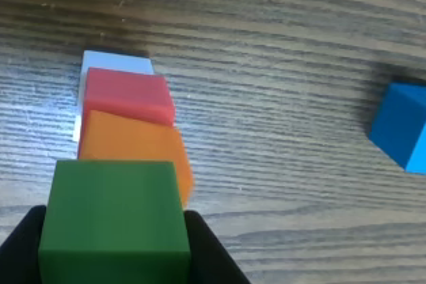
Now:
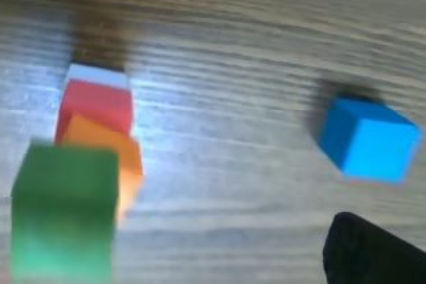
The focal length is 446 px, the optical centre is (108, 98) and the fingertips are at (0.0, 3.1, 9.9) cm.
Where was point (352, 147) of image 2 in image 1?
[420, 140]
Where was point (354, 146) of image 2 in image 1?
[422, 139]
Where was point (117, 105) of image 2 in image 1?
[151, 98]
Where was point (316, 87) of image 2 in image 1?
[369, 71]
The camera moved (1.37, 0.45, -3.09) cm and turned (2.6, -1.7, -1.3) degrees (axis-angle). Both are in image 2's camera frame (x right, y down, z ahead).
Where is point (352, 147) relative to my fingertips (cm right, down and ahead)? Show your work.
Same point in image 1: (420, 140)
Lens distortion: small
Without the rotation = (420, 140) rotated by (-2.6, 1.7, 1.3) degrees = (441, 169)
Parallax in x = 441 - 352 = 89 px
Pixels from centre = 441 - 108 = 333 px
Depth = (focal length · move right - pixels from centre · move ahead) / parallax = (446 · 1.37 - 333 · (-3.09)) / 89 = (611.02 - (-1028.97)) / 89 = 1639.99 / 89 = 18.4 cm
Right of the camera = (x - centre x) · depth / focal length = (352 - 108) · 18.4 / 446 = 10.1 cm
Down from the camera = (y - centre y) · depth / focal length = (147 - 98) · 18.4 / 446 = 2.0 cm
Offset = (right, down, depth) - fingertips = (10.1, 2.0, 18.4) - (0.0, 3.1, 9.9) = (10.1, -1.1, 8.5) cm
Between the fingers? no
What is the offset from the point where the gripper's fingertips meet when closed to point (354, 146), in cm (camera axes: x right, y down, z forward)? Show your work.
Same point in image 1: (422, 139)
Lens distortion: small
Without the rotation = (422, 139) rotated by (-2.6, 1.7, 1.3) degrees = (443, 168)
Parallax in x = 443 - 354 = 89 px
Pixels from centre = 443 - 108 = 335 px
Depth = (focal length · move right - pixels from centre · move ahead) / parallax = (446 · 1.37 - 335 · (-3.09)) / 89 = (611.02 - (-1035.15)) / 89 = 1646.17 / 89 = 18.5 cm
Right of the camera = (x - centre x) · depth / focal length = (354 - 108) · 18.5 / 446 = 10.2 cm
Down from the camera = (y - centre y) · depth / focal length = (146 - 98) · 18.5 / 446 = 2.0 cm
Offset = (right, down, depth) - fingertips = (10.2, 2.0, 18.5) - (0.0, 3.1, 9.9) = (10.2, -1.1, 8.6) cm
Between the fingers? no
